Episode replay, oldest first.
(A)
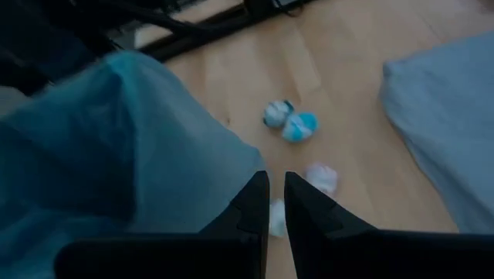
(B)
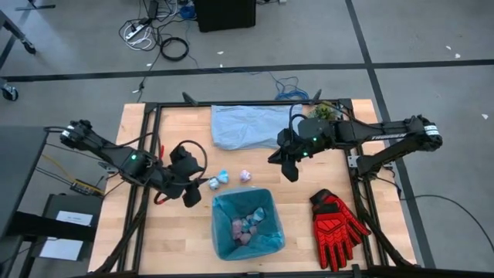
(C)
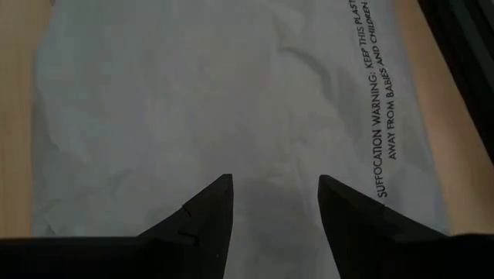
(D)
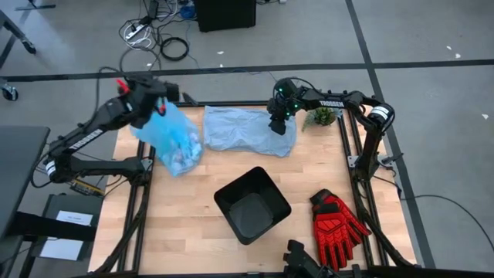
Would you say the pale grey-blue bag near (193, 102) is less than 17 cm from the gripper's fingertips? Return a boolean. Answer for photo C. True
